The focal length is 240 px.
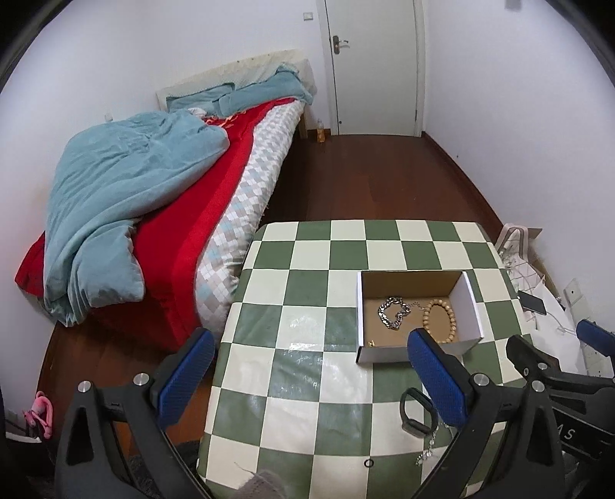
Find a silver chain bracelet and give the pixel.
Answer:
(394,313)

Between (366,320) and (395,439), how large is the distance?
0.638 ft

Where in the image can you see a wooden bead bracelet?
(442, 318)

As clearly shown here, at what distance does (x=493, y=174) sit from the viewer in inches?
38.83

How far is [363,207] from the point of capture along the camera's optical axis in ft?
4.134

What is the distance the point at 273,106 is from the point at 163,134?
2.978 ft

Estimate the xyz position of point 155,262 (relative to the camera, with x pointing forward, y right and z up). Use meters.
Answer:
(0.427, -0.327, -0.005)

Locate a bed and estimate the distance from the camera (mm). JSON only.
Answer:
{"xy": [161, 199], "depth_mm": 546}

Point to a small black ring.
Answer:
(368, 463)

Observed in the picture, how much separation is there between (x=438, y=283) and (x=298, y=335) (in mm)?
243

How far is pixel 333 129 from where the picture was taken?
6.684 feet

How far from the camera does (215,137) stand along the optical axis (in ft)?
2.425

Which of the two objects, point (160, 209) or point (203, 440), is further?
point (160, 209)

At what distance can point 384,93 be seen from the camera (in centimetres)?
169.0

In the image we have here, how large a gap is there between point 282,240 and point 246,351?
24.8cm

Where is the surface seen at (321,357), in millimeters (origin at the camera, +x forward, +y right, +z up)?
(330, 18, -145)

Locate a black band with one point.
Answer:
[417,416]

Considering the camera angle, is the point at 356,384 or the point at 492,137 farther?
the point at 492,137

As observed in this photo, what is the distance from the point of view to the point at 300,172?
1606 mm

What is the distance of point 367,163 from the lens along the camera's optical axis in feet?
5.323

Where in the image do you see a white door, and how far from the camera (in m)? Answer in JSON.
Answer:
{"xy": [371, 65], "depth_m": 1.490}

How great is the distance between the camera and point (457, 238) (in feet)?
1.502

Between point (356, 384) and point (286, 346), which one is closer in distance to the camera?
point (356, 384)
